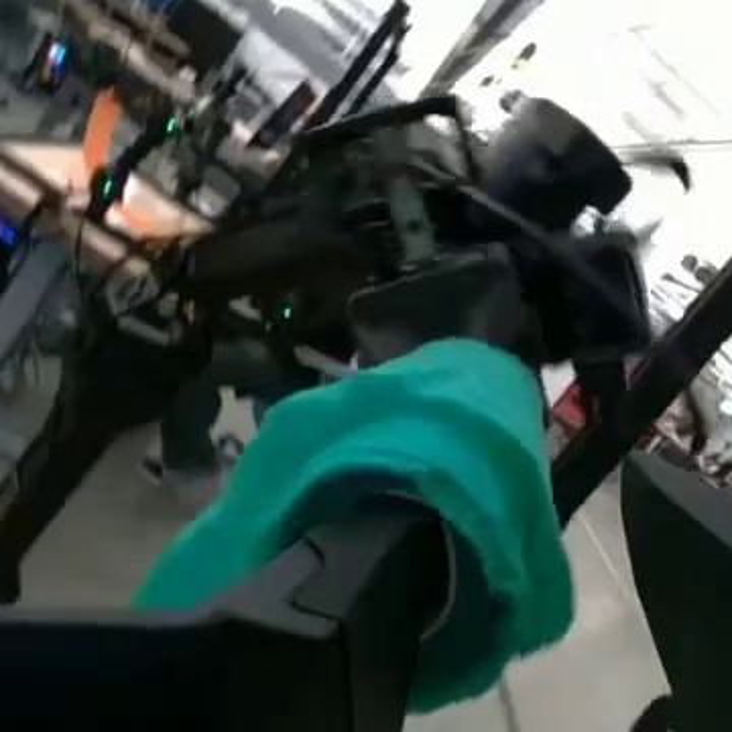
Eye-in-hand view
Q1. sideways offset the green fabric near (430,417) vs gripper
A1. 1.4 centimeters to the left

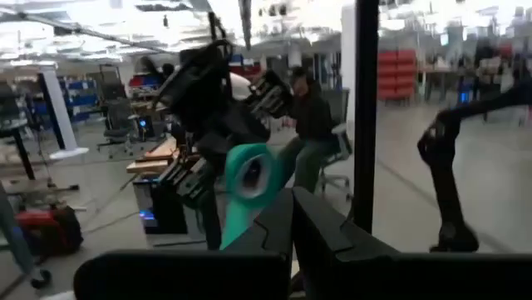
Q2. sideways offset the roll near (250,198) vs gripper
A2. 2.5 centimeters to the left

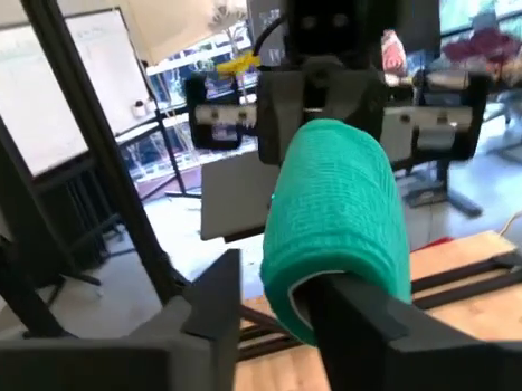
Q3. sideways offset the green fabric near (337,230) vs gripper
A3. 1.2 centimeters to the right

